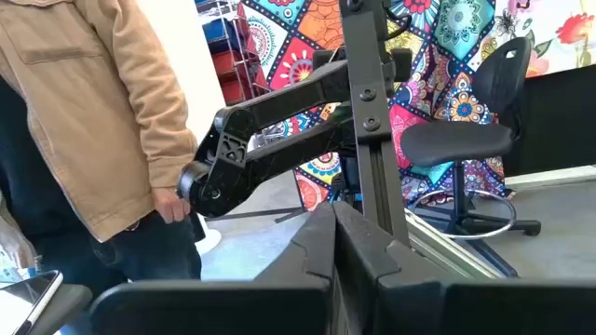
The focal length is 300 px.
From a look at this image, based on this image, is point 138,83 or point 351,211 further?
point 138,83

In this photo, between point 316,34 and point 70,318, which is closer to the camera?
point 70,318

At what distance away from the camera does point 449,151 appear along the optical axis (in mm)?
1472

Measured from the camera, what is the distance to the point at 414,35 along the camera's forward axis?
5.260 ft

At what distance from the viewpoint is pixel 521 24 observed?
1.581 m

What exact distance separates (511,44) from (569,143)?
0.795m

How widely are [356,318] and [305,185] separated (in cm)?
183.1

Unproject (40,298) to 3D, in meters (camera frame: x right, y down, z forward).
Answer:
(-0.291, 0.151, 0.340)

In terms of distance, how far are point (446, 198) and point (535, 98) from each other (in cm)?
78.9

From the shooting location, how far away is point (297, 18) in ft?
5.202

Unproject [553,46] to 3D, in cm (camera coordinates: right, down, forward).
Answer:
(138.6, -64.4, 161.5)

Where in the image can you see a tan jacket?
(88, 102)

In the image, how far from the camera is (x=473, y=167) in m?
1.867

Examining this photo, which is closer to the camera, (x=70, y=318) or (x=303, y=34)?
(x=70, y=318)

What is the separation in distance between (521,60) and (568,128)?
0.694 meters

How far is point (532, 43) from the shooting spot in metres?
1.617

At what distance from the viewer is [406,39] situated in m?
1.615

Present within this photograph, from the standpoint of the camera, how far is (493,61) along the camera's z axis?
1.615m
